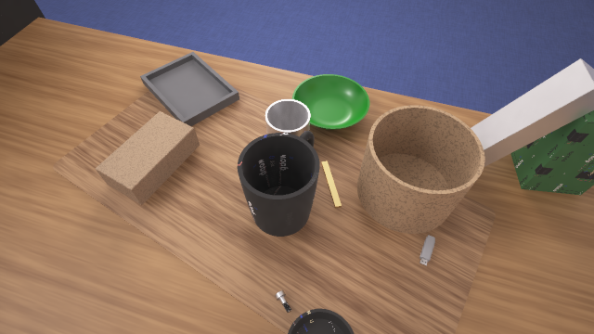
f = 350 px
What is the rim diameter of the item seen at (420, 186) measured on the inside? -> ~4.6 inches
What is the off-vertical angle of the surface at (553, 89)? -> ~29°
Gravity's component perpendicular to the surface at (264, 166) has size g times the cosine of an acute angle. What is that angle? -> ~86°
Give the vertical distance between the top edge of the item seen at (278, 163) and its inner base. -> ~3.7 inches
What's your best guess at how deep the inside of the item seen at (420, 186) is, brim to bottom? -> ~3.5 inches
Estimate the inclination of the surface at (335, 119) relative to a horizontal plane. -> ~2°
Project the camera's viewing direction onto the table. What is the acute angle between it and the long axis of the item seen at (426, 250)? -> ~26°
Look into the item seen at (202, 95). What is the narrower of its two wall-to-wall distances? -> ~3.4 inches
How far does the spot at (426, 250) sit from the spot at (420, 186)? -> ~3.5 inches
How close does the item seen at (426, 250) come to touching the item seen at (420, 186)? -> ~0.2 inches
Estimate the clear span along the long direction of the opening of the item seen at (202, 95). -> ~4.7 inches
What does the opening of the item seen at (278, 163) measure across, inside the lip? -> ~3.0 inches
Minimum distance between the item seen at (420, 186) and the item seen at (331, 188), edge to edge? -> ~1.0 inches
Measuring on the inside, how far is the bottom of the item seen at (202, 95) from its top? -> ~0.4 inches
